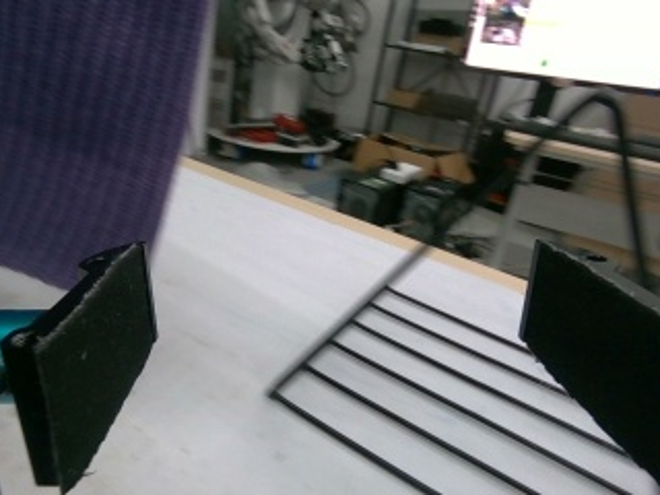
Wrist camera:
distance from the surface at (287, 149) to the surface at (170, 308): 262.6 cm
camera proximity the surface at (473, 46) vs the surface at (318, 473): the surface at (318, 473)
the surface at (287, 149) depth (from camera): 283.5 cm
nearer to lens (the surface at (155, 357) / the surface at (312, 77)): the surface at (155, 357)
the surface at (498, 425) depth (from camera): 25.6 cm
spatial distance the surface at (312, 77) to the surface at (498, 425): 349.0 cm
